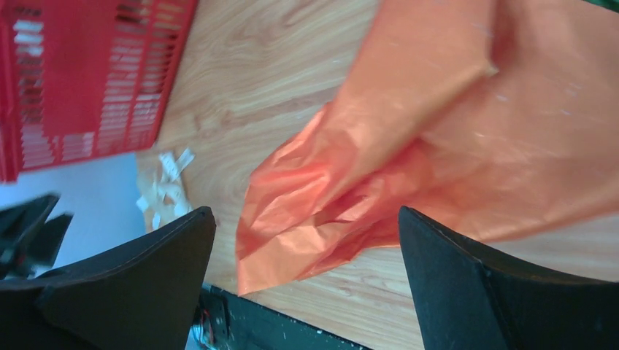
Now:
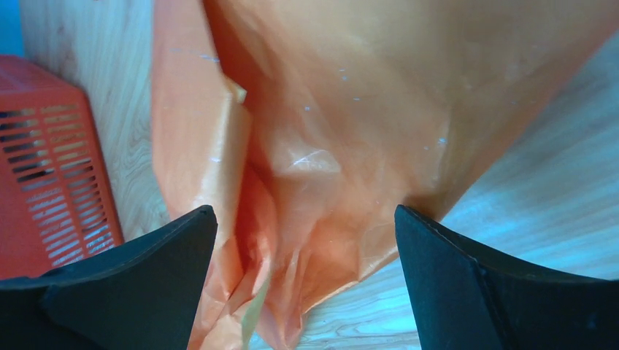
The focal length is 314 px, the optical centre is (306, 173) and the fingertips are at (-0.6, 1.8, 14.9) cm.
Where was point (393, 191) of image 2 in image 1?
[523, 195]
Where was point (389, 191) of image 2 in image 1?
[518, 193]
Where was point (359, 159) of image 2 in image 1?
[510, 158]
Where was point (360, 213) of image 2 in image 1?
[474, 197]
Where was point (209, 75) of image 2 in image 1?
[472, 42]
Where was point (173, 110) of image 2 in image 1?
[402, 49]
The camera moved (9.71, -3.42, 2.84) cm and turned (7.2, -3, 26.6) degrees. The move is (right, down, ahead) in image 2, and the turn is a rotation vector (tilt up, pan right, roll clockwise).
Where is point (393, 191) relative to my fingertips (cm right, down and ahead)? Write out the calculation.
Match in image 1: (523, 195)
Lens distortion: small
Corrected for the turn = (523, 195) rotated by (-7.2, 3, -26.6) degrees = (542, 128)
Parallax in x = 542 - 393 = 149 px
Pixels from centre = 542 - 306 = 236 px
Depth = (focal length × move right - pixels from centre × move ahead) / parallax = (314 × 9.71 - 236 × 2.84) / 149 = (3048.94 - 670.24) / 149 = 2378.7 / 149 = 16.0 cm
Right of the camera = (x - centre x) × depth / focal length = (393 - 306) × 16.0 / 314 = 4.4 cm
Down from the camera = (y - centre y) × depth / focal length = (191 - 173) × 16.0 / 314 = 0.9 cm
Offset = (right, down, depth) - fingertips = (4.4, 0.9, 16.0) - (-0.6, 1.8, 14.9) = (5.0, -0.9, 1.1) cm
Between the fingers? no
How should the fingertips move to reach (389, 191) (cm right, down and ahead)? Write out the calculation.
Match in image 1: (518, 193)
Lens distortion: small
Corrected for the turn = (518, 193) rotated by (-7.2, 3, -26.6) degrees = (536, 128)
Parallax in x = 536 - 389 = 147 px
Pixels from centre = 536 - 306 = 230 px
Depth = (focal length × move right - pixels from centre × move ahead) / parallax = (314 × 9.71 - 230 × 2.84) / 147 = (3048.94 - 653.2) / 147 = 2395.74 / 147 = 16.3 cm
Right of the camera = (x - centre x) × depth / focal length = (389 - 306) × 16.3 / 314 = 4.3 cm
Down from the camera = (y - centre y) × depth / focal length = (191 - 173) × 16.3 / 314 = 0.9 cm
Offset = (right, down, depth) - fingertips = (4.3, 0.9, 16.3) - (-0.6, 1.8, 14.9) = (4.9, -0.9, 1.4) cm
Between the fingers? no
